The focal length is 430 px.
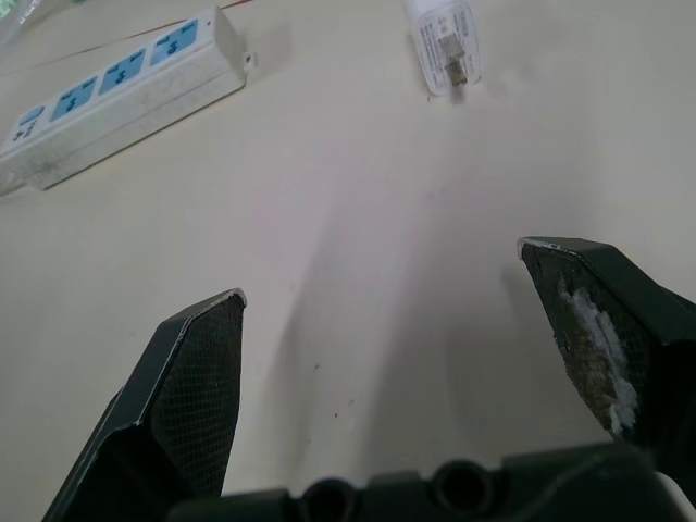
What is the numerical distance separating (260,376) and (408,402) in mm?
52

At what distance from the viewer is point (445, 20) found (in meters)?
0.155

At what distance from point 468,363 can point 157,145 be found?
218 millimetres

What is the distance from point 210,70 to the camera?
0.236 meters

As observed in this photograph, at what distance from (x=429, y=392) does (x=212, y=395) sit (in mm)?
64

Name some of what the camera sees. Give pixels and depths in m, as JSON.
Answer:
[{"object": "strip", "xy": [114, 96], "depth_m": 0.244}, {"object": "charger", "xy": [443, 40], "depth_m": 0.161}]

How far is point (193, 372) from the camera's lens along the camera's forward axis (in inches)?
2.83

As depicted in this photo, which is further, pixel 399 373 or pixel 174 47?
pixel 174 47

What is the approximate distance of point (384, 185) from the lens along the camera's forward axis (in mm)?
164

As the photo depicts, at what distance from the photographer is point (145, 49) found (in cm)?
25.4

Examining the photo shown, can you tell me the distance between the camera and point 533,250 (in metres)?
0.093

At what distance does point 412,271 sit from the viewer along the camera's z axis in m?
0.140

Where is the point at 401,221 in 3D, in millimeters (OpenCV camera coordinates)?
(21, -14, 151)

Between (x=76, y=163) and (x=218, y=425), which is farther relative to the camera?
(x=76, y=163)

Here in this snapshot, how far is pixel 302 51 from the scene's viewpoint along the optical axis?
0.241m

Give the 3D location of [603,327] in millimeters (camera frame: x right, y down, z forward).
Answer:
(42, 11, 69)

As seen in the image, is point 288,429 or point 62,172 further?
point 62,172
